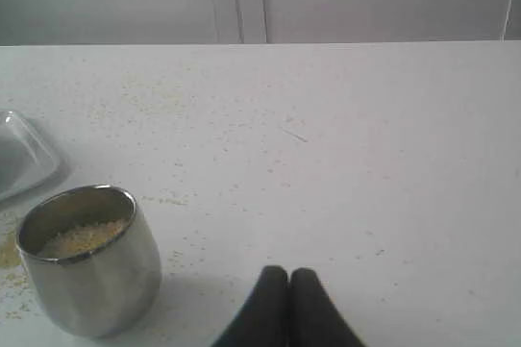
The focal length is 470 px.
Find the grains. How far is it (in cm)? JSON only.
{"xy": [79, 236], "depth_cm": 31.1}
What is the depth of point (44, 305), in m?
0.288
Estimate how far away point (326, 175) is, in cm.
43.5
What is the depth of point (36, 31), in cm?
126.1
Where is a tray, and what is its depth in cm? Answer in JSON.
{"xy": [16, 159], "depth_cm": 49.8}
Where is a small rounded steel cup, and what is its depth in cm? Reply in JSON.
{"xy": [90, 259], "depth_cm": 27.1}
